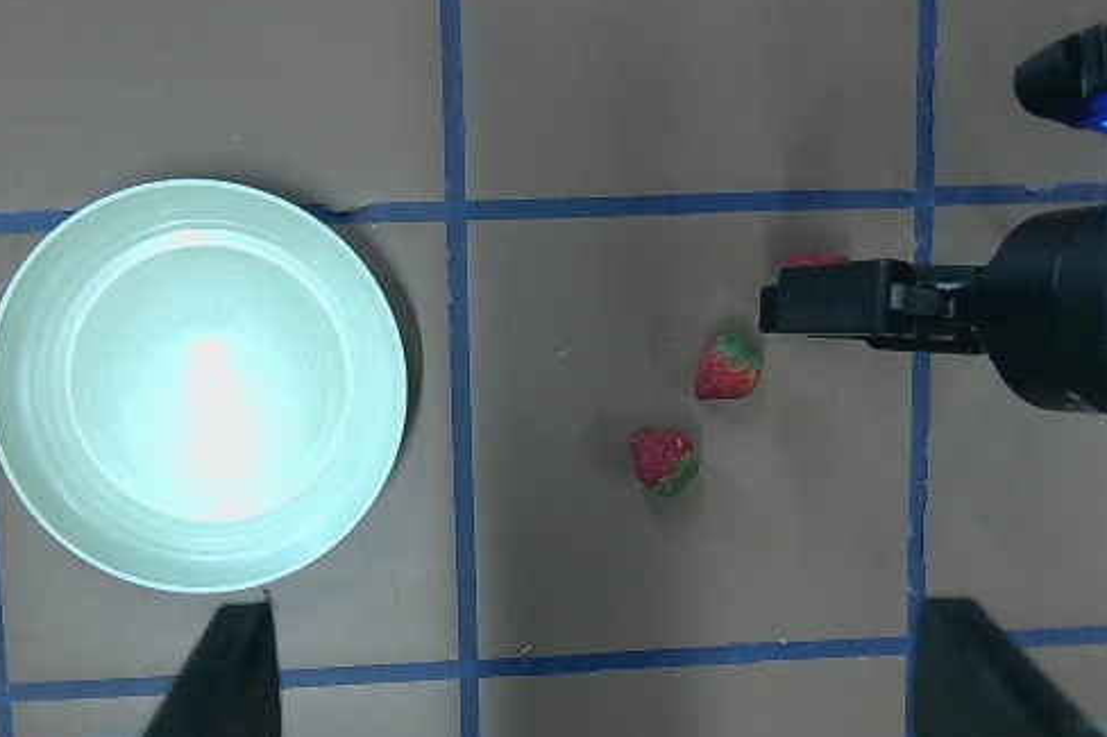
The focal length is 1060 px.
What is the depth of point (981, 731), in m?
0.122
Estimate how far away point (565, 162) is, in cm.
52.6
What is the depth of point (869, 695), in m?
0.566
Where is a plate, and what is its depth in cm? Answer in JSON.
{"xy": [198, 382], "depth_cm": 51.8}
